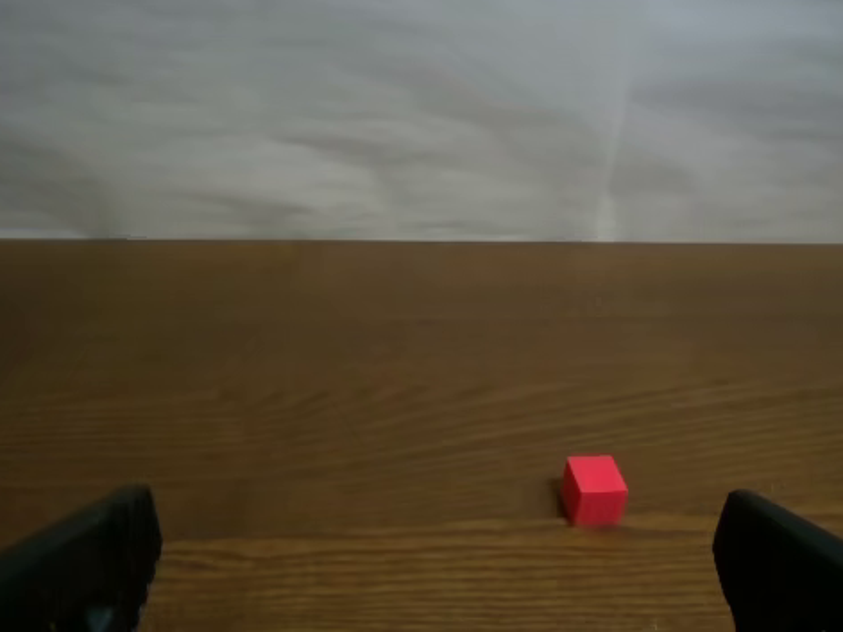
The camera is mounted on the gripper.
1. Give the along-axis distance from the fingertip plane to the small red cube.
The small red cube is 6.4 inches ahead.
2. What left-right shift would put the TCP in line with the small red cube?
It's 3.0 inches to the right.
